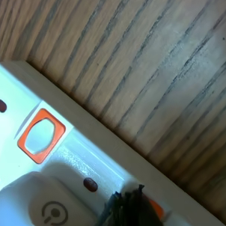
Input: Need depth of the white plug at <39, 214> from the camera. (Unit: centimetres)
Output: about 8.3 centimetres
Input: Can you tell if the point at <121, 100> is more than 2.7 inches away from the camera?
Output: yes
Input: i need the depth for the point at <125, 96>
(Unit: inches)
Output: about 4.4 inches
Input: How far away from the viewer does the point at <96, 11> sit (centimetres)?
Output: about 11.0 centimetres
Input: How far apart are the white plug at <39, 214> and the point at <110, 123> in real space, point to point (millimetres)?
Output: about 53 millimetres
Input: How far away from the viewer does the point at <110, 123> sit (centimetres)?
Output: about 12.0 centimetres
